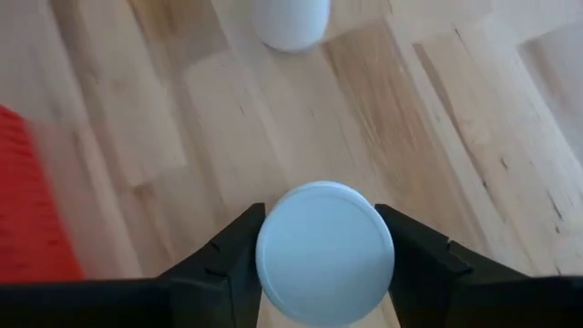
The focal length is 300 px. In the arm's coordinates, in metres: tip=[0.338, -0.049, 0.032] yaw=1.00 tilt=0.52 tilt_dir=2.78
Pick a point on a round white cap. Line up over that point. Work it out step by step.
Round white cap: at (325, 252)
Spot straight below the gripper: (325, 214)
Offset right in the image ~ 0.001 m
Offset up in the image ~ -0.009 m
Image right, in the arm's axes = (cos(yaw), sin(yaw)) = (cos(1.00), sin(1.00)) = (0.540, 0.841)
Image up, in the arm's axes = (-sin(yaw), cos(yaw)) = (-0.841, 0.540)
Move = offset right * image right + offset up * image up = 0.001 * (0.540, 0.841) + (-0.009) * (-0.841, 0.540) = (0.008, -0.004) m
Goal = tip + move = (0.338, -0.049) + (0.008, -0.004) = (0.346, -0.053) m
Length of the move = sqrt(0.008**2 + (-0.004)**2) = 0.009 m
Lined up already (within 0.02 m)? 0.009 < 0.02, so yes
